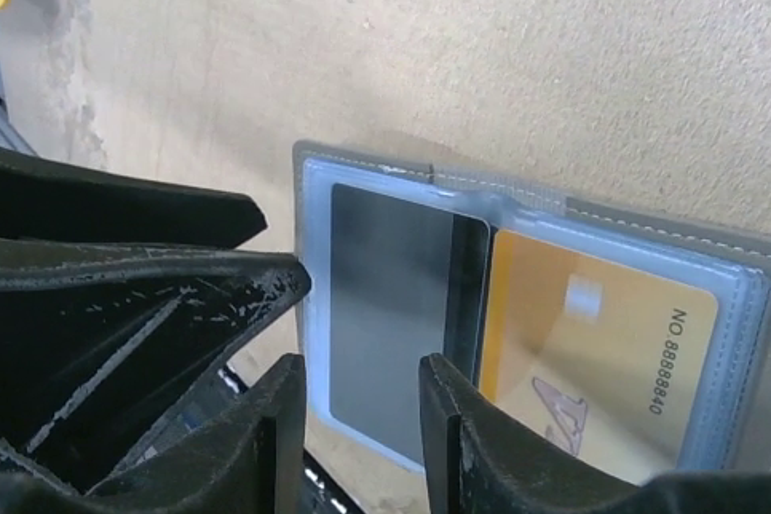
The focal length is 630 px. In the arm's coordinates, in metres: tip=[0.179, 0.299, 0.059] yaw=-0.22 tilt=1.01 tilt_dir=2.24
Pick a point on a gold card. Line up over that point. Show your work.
Gold card: at (596, 342)
Going straight down, the gripper lands at: (467, 329)
Offset right in the picture ≈ 0.037 m
Offset up in the picture ≈ 0.008 m, ignoring height (the point only appears below the landing spot because of the viewpoint)
Picture right, in the arm's axes = (cos(yaw), sin(yaw)) = (cos(-0.22), sin(-0.22)) = (0.976, -0.218)
Picture up, in the arm's axes = (-sin(yaw), cos(yaw)) = (0.218, 0.976)
Move = offset right * picture right + offset up * picture up = 0.037 * (0.976, -0.218) + 0.008 * (0.218, 0.976) = (0.038, 0.000) m
Goal = tip + move = (0.179, 0.299) + (0.038, 0.000) = (0.217, 0.299) m
Distance to move = sqrt(0.038^2 + 0.000^2) = 0.038 m
Lined up before the move (within 0.02 m)? 0.038 >= 0.02, so no
